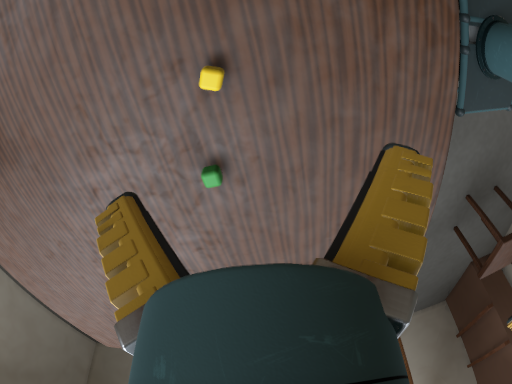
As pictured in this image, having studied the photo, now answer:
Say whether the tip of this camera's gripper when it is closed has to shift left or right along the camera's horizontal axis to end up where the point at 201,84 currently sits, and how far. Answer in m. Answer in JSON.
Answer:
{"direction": "left", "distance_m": 0.062}

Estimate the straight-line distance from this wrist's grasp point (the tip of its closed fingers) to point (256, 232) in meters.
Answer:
0.335

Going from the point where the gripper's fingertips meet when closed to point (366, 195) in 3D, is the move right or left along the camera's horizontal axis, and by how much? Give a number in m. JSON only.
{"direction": "right", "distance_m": 0.036}

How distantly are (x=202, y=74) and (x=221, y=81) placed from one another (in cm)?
2.3

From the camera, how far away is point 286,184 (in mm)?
383

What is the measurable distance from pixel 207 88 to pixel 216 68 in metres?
0.025

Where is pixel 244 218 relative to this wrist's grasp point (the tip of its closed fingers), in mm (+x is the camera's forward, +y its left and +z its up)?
(306, 20, -43)

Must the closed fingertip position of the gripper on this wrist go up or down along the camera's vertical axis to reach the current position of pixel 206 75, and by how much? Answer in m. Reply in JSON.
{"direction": "up", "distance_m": 0.128}

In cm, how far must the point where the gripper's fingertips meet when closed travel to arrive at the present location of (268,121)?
22.2

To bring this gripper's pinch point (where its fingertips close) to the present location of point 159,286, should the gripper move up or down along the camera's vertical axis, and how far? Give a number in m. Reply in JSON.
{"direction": "down", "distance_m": 0.027}

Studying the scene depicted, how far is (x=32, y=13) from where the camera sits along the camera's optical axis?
0.189 metres

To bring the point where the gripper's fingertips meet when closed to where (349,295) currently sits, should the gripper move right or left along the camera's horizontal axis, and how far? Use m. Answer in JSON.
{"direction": "right", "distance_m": 0.016}

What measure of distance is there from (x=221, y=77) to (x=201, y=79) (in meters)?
0.022

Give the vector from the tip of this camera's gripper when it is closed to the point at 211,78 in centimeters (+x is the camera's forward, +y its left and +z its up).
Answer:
(14.1, 5.0, 12.5)

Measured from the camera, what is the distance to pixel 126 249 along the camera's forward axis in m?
0.080

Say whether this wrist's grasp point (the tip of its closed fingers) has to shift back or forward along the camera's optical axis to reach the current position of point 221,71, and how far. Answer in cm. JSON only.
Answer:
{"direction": "forward", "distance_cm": 14.1}

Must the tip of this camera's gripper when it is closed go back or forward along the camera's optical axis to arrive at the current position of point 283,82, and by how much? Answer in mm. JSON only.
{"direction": "forward", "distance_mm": 170}

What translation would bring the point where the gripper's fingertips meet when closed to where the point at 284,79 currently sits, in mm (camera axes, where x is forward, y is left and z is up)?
(167, -33, 135)

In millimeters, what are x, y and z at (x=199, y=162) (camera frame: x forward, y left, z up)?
(354, 80, 42)

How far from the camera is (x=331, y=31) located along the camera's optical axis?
248 mm
